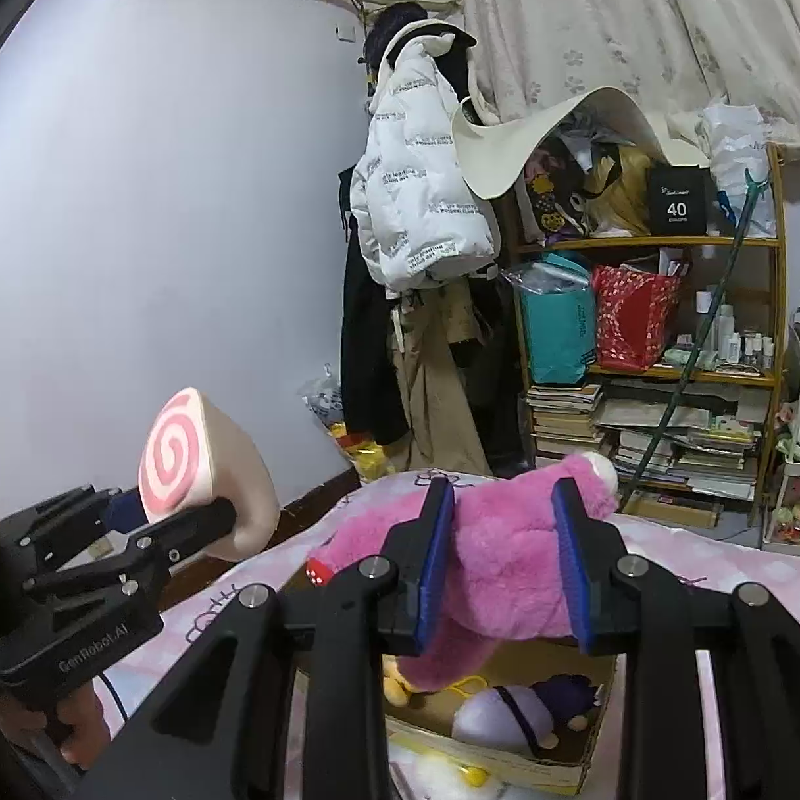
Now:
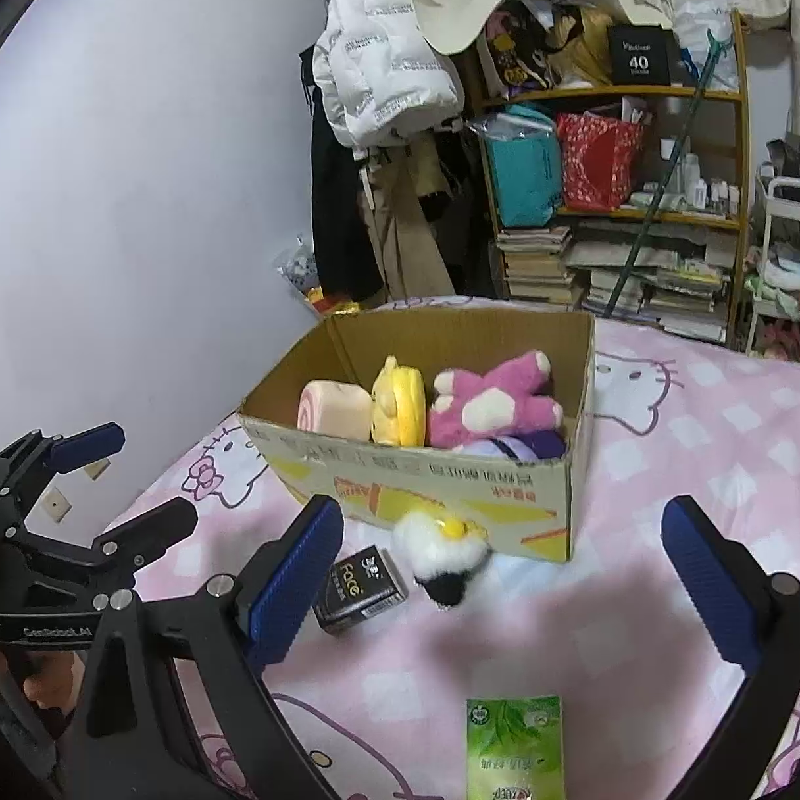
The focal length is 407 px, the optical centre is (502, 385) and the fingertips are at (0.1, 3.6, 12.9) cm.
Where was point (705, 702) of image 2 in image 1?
out of view
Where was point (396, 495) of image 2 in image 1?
[419, 741]
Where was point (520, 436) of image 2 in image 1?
[536, 687]
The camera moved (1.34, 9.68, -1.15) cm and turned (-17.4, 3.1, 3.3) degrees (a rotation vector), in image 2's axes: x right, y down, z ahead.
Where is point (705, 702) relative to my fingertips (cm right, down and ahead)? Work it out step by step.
Same point in image 1: out of view, so can't triangulate
Estimated depth ≈ 16.3 cm
Right of the camera ≈ 12.1 cm
Down from the camera ≈ 18.9 cm
Offset = (right, down, depth) - fingertips = (12.1, 18.9, 16.3) - (0.1, 3.6, 12.9) = (12.0, 15.3, 3.4) cm
Would the fingertips close on that exact spot? no
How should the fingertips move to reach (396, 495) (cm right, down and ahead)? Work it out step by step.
Same point in image 1: (419, 741)
Lens distortion: too large to triangulate
Estimated depth ≈ 24.8 cm
Right of the camera ≈ -6.8 cm
Down from the camera ≈ 7.0 cm
Offset = (right, down, depth) - fingertips = (-6.8, 7.0, 24.8) - (0.1, 3.6, 12.9) = (-6.9, 3.4, 11.9) cm
Would the fingertips close on that exact spot? no
